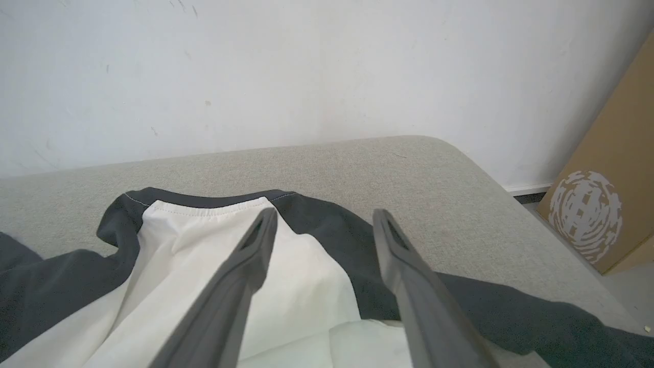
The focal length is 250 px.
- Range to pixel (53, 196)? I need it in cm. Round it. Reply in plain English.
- Pixel (53, 196) lies at roughly 33 centimetres from the camera.
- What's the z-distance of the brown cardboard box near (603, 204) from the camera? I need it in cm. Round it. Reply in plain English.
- In camera coordinates, the brown cardboard box near (603, 204) has a depth of 55 centimetres.
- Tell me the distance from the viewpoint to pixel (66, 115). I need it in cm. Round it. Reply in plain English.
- Pixel (66, 115) has a depth from the camera of 47 centimetres.
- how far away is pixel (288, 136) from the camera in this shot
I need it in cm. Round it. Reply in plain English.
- The distance between the lens and pixel (288, 136) is 55 centimetres.
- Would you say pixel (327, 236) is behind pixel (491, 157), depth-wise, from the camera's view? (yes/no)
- No.
